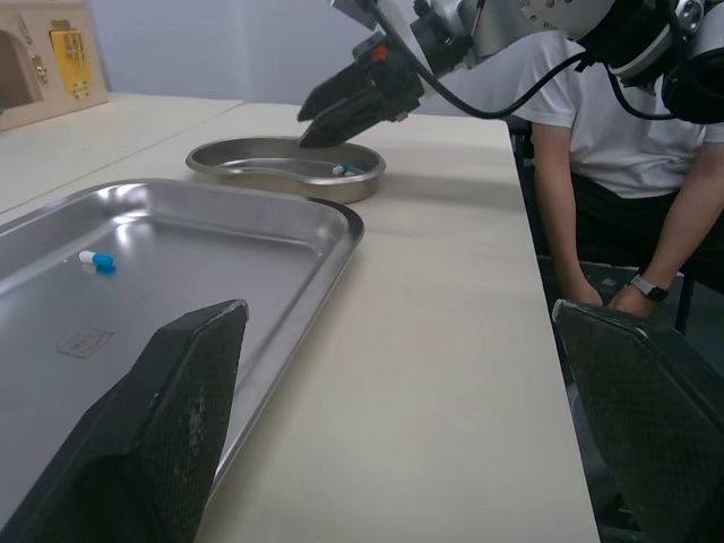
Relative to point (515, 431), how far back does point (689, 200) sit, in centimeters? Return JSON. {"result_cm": 68.9}
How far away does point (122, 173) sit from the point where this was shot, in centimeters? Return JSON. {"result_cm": 42.1}
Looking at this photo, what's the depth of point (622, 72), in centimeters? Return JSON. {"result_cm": 31.7}
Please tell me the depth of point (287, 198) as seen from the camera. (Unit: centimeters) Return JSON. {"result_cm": 31.0}
